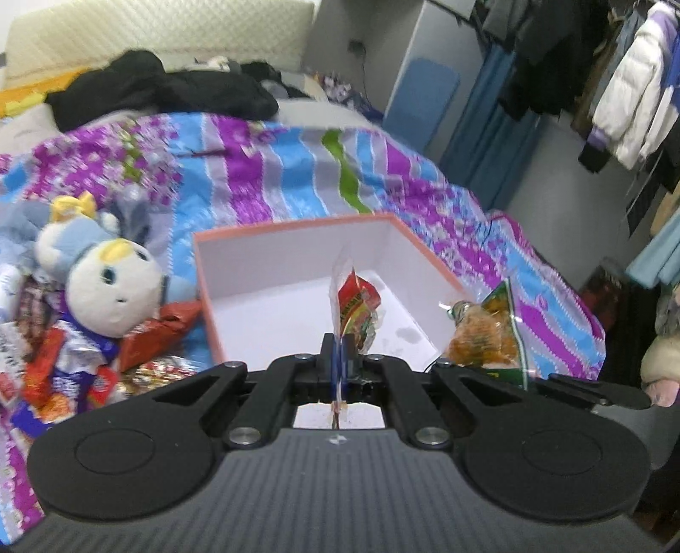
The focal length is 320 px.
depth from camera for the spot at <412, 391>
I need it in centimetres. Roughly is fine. Roughly 8cm.
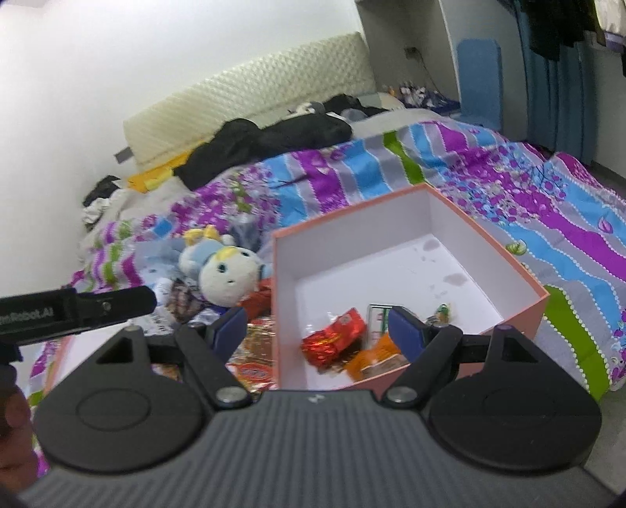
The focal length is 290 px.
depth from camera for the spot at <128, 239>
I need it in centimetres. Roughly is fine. Roughly 86cm.
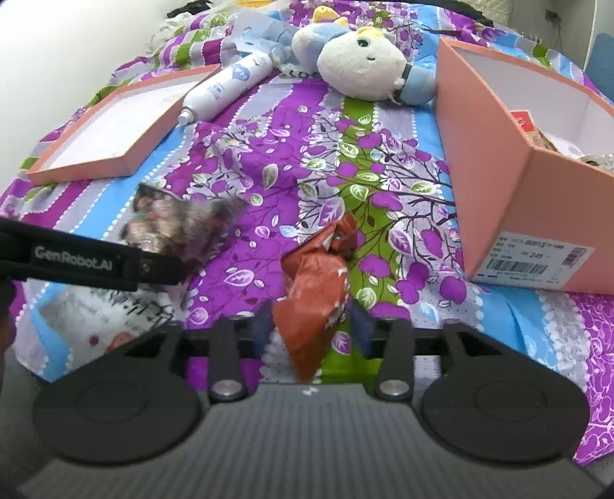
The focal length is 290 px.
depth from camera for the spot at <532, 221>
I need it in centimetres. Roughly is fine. Roughly 13cm.
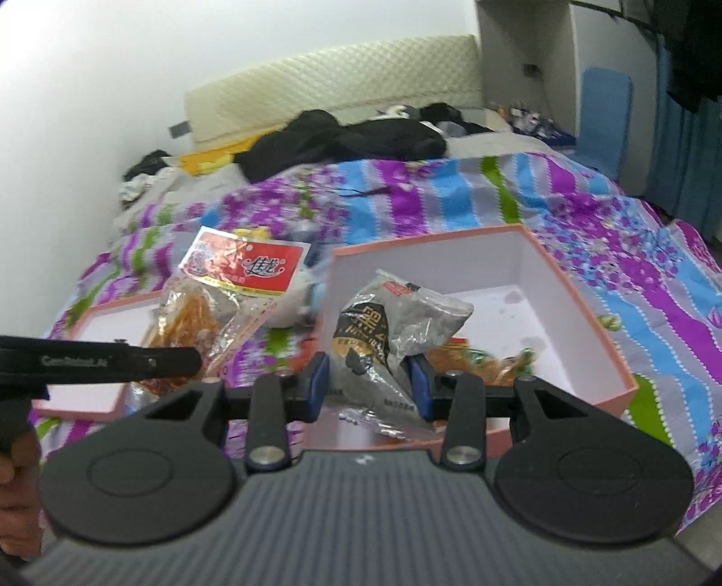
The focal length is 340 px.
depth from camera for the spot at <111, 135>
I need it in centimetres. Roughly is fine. Roughly 152cm.
